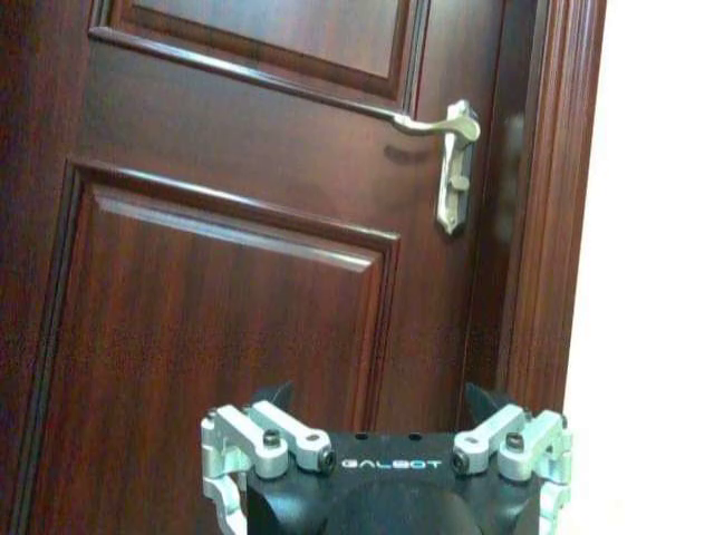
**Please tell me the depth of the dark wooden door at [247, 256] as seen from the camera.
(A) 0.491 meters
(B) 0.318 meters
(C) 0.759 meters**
(A) 0.491 meters

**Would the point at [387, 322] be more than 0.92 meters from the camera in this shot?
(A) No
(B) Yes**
(A) No

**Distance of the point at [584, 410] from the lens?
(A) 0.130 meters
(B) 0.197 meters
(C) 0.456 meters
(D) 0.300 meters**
(C) 0.456 meters

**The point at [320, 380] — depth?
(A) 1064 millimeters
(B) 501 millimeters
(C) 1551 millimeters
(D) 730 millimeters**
(B) 501 millimeters

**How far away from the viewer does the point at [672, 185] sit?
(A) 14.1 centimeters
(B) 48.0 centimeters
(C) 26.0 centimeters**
(B) 48.0 centimeters

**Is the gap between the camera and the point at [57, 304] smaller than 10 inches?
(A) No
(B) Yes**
(A) No

